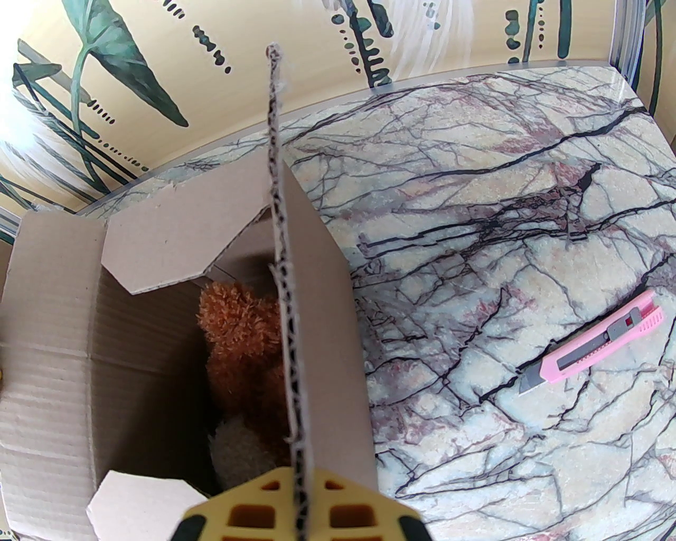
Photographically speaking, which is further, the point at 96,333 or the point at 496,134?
the point at 496,134

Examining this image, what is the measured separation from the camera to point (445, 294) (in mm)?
277

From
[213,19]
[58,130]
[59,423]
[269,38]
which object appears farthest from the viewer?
[58,130]

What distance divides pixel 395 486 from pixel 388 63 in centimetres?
45.2

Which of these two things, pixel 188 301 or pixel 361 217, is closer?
pixel 188 301

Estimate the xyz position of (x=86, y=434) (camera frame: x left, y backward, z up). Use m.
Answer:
(0.131, -0.165, -0.096)

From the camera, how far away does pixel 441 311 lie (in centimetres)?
27.4

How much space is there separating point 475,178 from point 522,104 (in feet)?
0.422

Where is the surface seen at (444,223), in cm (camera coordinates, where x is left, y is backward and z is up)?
(-12.6, -29.7, 4.5)

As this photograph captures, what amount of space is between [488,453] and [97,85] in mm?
583

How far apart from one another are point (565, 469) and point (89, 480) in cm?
34.0

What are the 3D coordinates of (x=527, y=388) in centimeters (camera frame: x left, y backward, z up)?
(-17.3, -22.1, -8.9)

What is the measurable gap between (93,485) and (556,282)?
370mm

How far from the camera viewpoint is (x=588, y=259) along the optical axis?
23.0cm

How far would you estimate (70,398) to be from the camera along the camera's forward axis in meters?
0.167

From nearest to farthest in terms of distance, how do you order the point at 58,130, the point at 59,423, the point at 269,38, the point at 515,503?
the point at 59,423
the point at 515,503
the point at 269,38
the point at 58,130

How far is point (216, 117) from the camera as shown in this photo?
0.445 m

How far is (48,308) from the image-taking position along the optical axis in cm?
17.6

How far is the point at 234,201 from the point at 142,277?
0.065 metres

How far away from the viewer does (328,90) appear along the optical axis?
1.353 feet

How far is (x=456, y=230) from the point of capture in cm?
29.1

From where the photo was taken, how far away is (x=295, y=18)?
0.310 meters
